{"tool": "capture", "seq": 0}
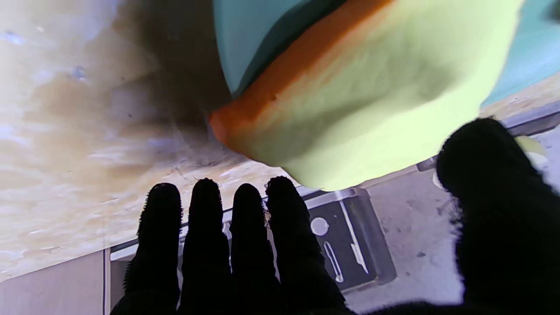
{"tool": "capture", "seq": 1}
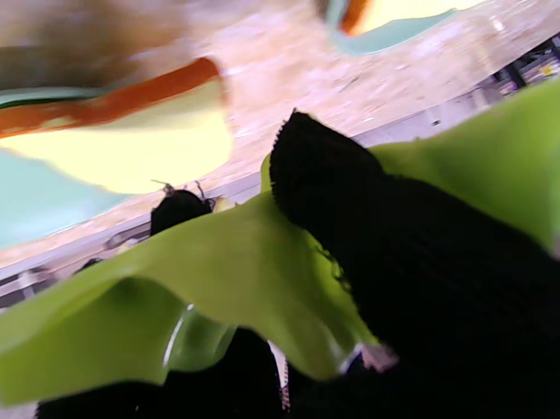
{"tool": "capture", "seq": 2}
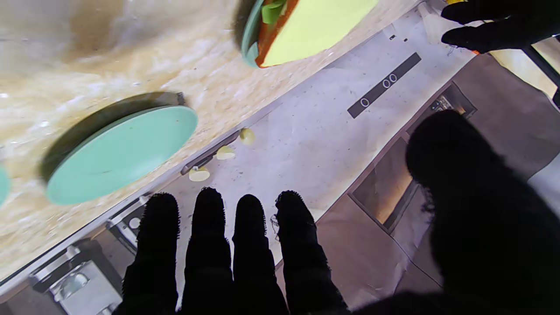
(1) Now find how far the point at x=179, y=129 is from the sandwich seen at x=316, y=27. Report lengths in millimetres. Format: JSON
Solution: {"answer_mm": 208}
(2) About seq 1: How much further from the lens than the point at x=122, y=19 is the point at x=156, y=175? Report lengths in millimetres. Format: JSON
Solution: {"answer_mm": 85}
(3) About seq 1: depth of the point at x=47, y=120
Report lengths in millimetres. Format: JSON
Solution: {"answer_mm": 121}
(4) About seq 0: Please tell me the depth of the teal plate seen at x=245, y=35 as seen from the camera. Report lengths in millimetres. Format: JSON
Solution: {"answer_mm": 63}
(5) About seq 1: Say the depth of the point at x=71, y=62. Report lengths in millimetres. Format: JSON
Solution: {"answer_mm": 129}
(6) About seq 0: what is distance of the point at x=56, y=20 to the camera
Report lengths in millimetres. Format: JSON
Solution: {"answer_mm": 61}
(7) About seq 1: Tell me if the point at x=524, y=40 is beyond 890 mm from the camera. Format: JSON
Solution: {"answer": false}
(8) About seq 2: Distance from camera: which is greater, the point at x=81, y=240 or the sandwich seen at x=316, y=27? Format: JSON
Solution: {"answer": "point at x=81, y=240"}
